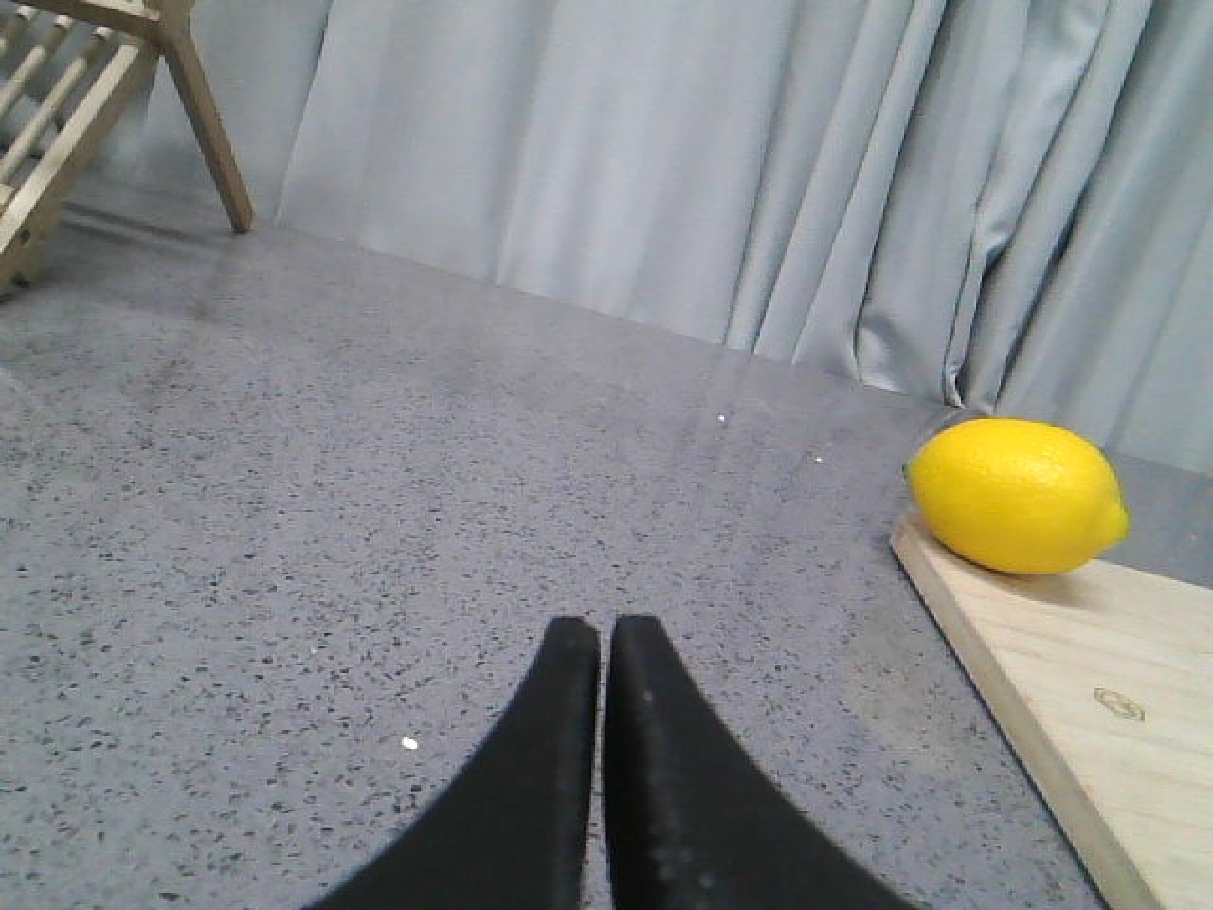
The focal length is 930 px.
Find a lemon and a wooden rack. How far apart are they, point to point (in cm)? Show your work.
Lemon: pixel (1018, 493), depth: about 38.2 cm
Wooden rack: pixel (86, 86), depth: about 52.3 cm
Gap in the image plane: about 50.4 cm
Depth gap = 52.3 - 38.2 = 14.1 cm
Total distance = sqrt(gap in the image plane^2 + depth gap^2) = sqrt(50.4^2 + 14.1^2) = 52.3 cm
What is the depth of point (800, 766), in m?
0.278
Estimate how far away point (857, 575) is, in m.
0.414
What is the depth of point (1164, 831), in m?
0.263
